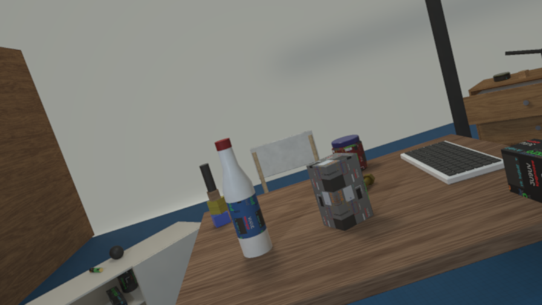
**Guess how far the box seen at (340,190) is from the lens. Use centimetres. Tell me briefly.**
That's 76.9 cm.

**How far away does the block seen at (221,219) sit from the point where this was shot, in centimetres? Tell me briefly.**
The camera is 103.9 cm from the block seen at (221,219).

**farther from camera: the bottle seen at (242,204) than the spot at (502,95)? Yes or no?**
No

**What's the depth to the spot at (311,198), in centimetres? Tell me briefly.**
104.0 cm, roughly.

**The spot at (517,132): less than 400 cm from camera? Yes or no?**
Yes

